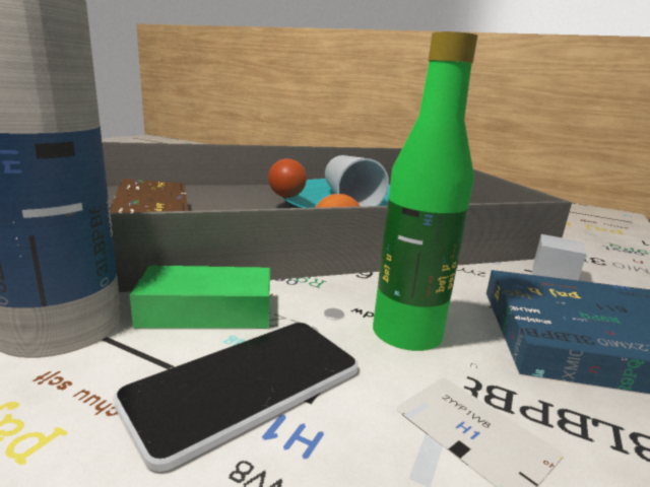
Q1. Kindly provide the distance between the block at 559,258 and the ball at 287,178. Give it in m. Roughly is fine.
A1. 0.35 metres

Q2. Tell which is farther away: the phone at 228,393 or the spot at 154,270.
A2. The spot at 154,270

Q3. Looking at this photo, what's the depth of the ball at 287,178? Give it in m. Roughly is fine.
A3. 0.61 metres

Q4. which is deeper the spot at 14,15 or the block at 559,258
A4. The block at 559,258

